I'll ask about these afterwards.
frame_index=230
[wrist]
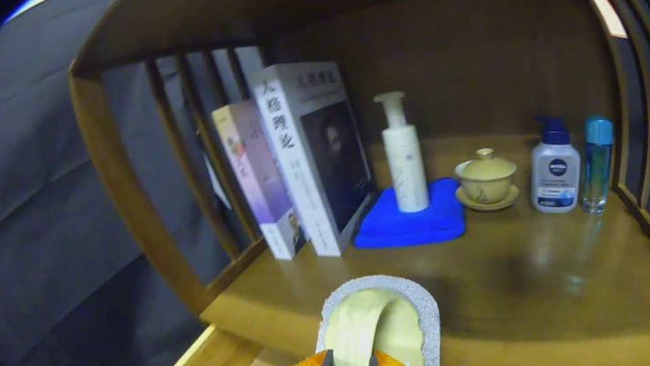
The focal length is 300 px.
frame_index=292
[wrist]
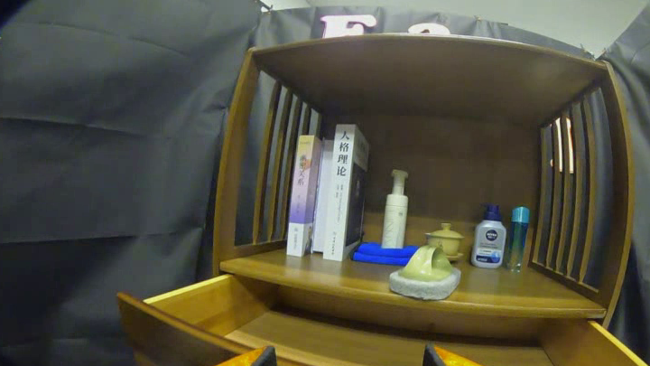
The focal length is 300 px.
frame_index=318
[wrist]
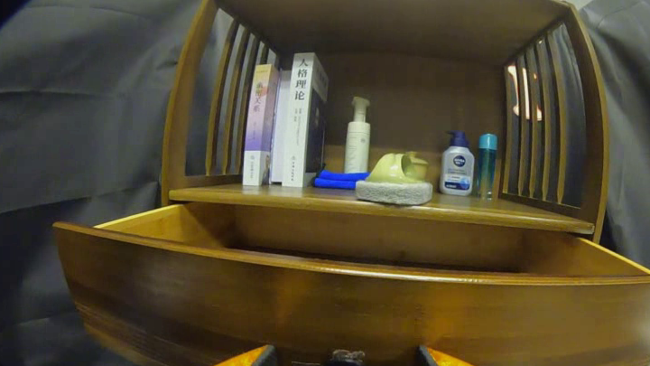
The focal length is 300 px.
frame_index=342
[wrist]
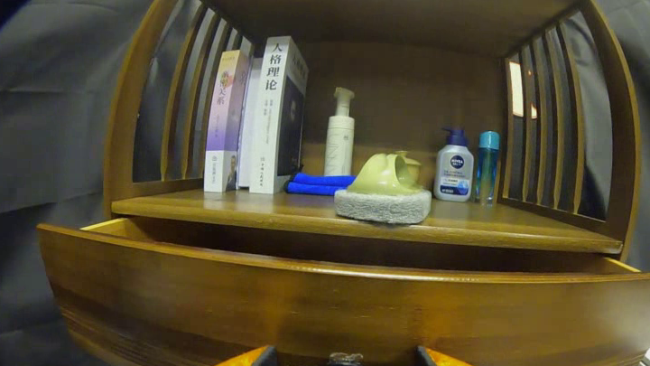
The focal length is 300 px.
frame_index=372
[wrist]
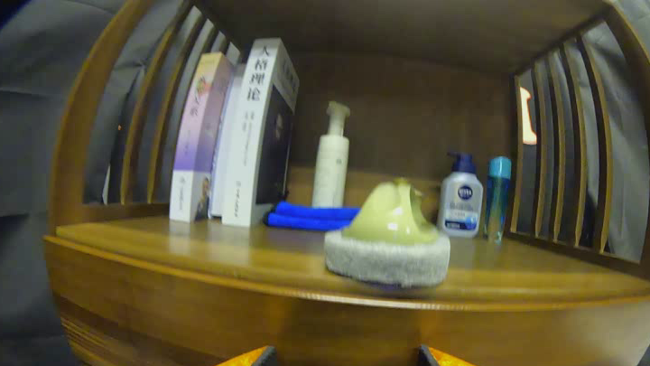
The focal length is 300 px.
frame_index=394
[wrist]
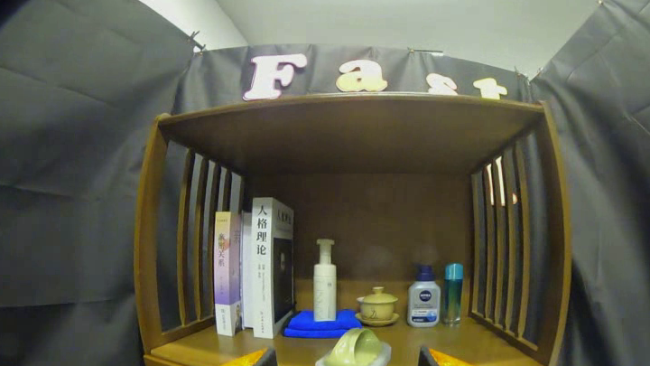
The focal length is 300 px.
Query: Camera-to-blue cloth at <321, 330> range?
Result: 17.5 in
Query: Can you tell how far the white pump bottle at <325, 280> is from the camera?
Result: 20.9 in
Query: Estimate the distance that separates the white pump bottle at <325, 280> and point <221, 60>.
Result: 53.2 in
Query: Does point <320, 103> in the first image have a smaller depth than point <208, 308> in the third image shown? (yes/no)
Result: no
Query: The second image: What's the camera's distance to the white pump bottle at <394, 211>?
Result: 22.3 in
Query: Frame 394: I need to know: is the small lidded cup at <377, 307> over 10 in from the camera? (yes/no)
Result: yes
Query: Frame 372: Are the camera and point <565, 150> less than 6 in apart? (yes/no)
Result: no
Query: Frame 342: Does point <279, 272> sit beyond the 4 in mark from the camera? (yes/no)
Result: yes
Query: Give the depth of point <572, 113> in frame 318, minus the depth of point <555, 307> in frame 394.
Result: 3.6 in
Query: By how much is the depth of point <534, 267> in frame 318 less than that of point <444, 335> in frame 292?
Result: 2.2 in
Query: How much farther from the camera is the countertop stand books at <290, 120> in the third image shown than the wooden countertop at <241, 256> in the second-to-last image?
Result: 12.1 in
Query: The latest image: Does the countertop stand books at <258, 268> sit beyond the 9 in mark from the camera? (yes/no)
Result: yes
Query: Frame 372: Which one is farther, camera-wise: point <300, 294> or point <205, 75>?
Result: point <205, 75>
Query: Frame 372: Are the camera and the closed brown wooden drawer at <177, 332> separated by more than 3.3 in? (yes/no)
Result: yes
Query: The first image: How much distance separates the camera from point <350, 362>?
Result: 4.3 in
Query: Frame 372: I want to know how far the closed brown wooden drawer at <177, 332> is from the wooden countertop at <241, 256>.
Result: 2.8 in
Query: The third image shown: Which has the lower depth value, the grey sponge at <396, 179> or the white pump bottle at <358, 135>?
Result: the grey sponge
